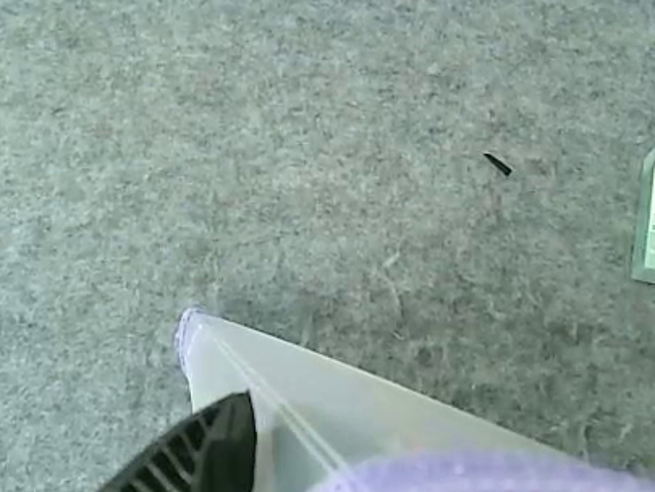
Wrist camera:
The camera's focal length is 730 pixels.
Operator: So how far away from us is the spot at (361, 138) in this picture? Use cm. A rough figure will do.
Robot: 28 centimeters
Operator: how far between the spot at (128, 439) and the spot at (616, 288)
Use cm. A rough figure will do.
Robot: 19 centimeters
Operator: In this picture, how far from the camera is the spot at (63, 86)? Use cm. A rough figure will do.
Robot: 27 centimeters
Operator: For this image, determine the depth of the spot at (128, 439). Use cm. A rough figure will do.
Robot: 26 centimeters
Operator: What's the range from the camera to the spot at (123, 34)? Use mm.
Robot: 276 millimeters
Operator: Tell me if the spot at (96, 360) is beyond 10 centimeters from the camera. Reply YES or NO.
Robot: YES
